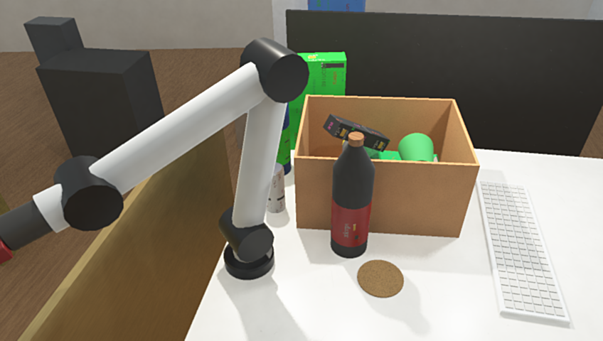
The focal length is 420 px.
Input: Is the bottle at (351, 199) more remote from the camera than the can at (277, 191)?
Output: Nope
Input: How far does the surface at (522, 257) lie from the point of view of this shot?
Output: About 959 millimeters
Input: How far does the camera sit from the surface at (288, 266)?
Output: About 972 millimeters
